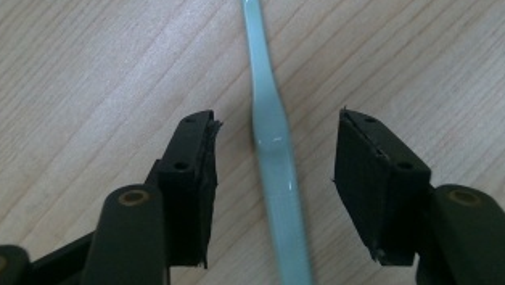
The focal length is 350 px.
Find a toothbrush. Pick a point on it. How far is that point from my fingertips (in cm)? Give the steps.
Where the fingertips would meet: pixel (269, 142), depth ≈ 11.4 cm
Toothbrush: pixel (275, 158), depth ≈ 12.6 cm
Ahead = object depth - fingertip depth = 12.6 - 11.4 = 1.2 cm
Right of the fingertips ≈ 0.3 cm
Down from the fingertips ≈ 0.7 cm
Total distance = √(ahead² + right² + down²) = √(1.2² + 0.3² + 0.7²) = 1.4 cm
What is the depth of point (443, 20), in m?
0.117
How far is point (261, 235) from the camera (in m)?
0.137
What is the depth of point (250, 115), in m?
0.127
